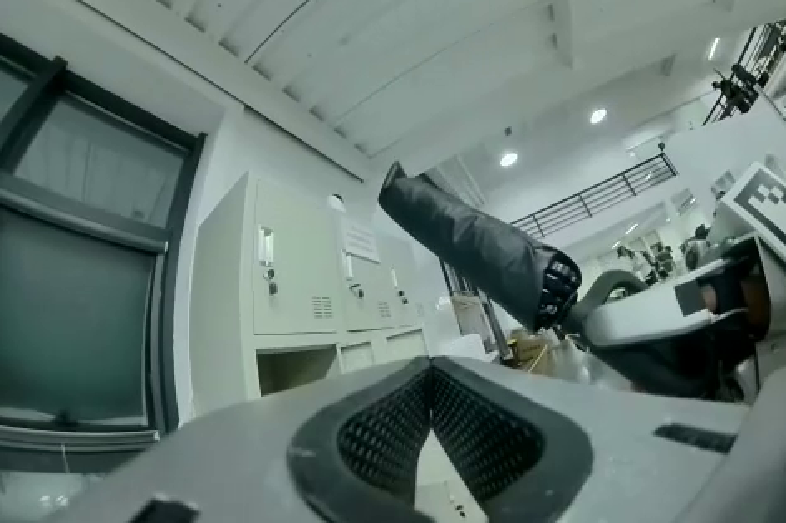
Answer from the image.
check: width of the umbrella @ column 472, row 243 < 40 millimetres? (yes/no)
no
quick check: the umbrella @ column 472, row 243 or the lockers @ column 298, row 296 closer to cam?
the umbrella
